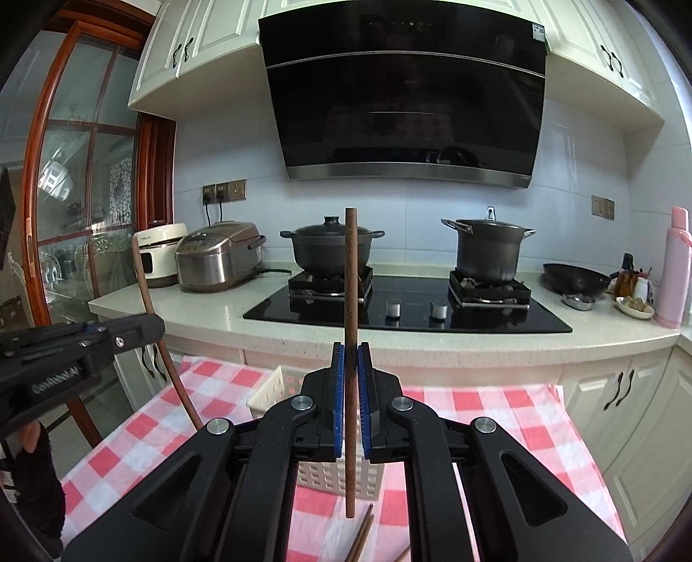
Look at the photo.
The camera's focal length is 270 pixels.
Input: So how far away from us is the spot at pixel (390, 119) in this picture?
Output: Depth: 720mm.
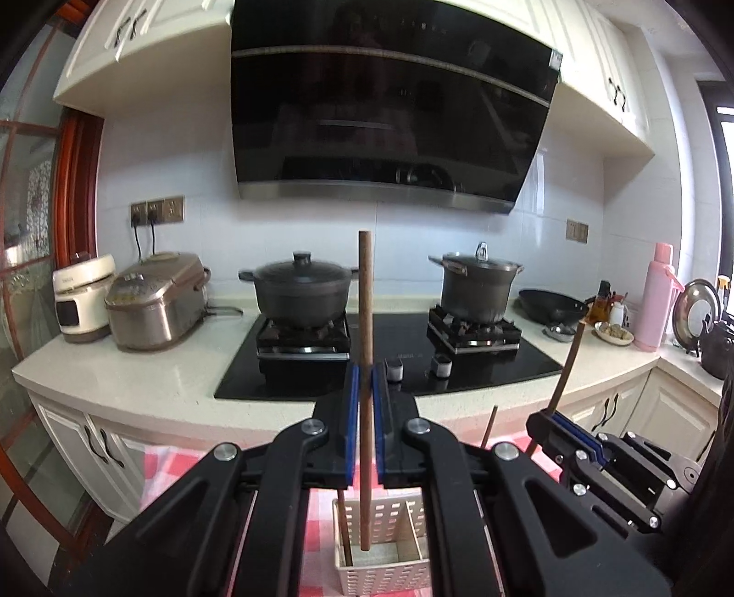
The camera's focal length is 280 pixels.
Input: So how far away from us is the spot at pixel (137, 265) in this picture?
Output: Depth: 593mm.
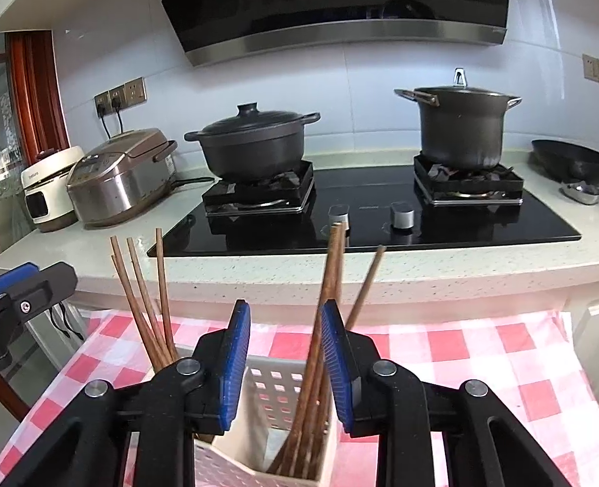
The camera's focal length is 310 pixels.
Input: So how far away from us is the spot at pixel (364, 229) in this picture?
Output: Depth: 499mm.
